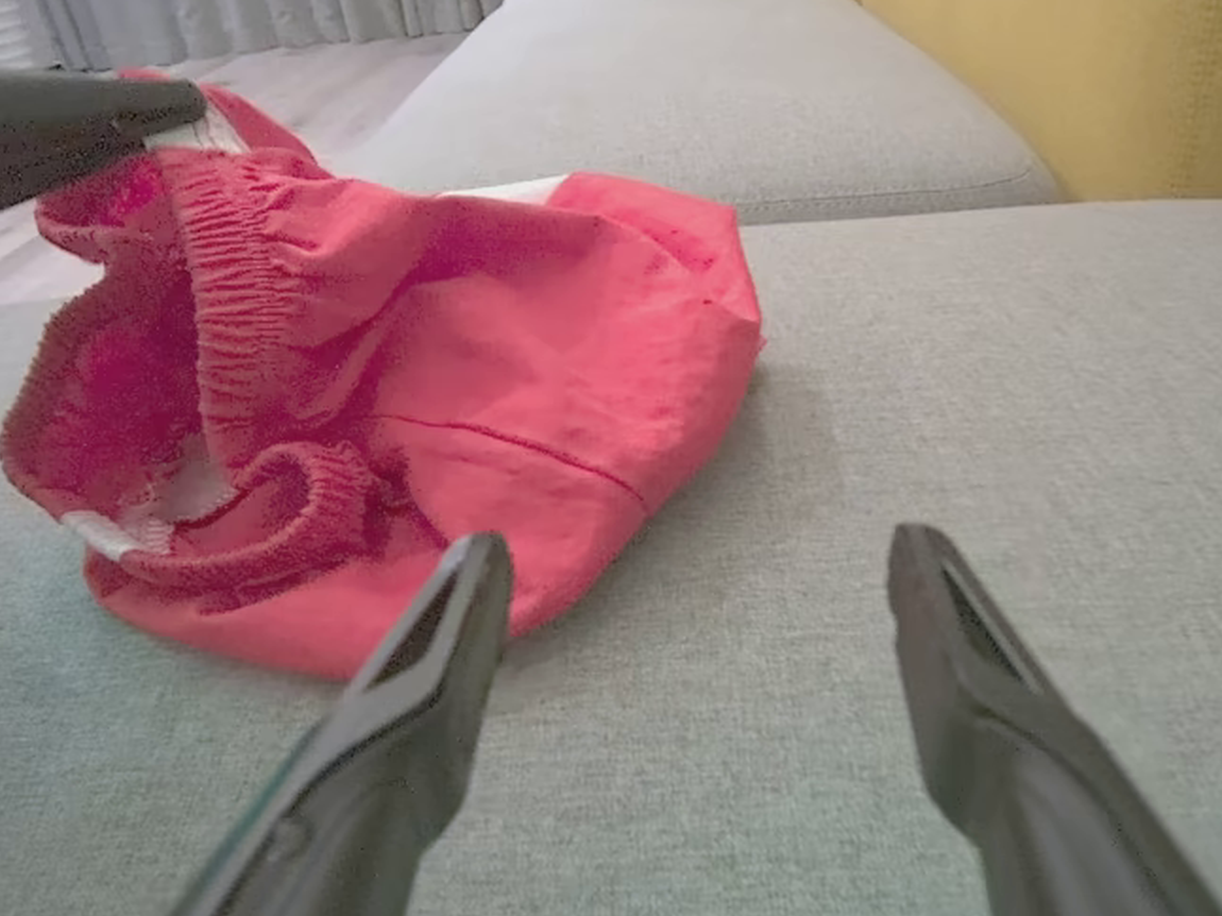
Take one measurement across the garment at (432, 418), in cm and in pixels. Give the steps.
True size ≈ 17.0 cm
Edge pixels: (45, 334), (689, 474)
Size in pixels = √((689 − 45)² + (474 − 334)²) = 659 px
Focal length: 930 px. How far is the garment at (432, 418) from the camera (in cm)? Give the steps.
Distance = focal length × true size ÷ size in pixels = 930 × 17.0 ÷ 659 = 24.0 cm
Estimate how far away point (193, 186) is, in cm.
23.3
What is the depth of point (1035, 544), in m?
0.239
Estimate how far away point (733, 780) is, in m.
0.193
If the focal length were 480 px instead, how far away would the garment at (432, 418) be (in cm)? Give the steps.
Distance = focal length × true size ÷ size in pixels = 480 × 17.0 ÷ 659 = 12.4 cm
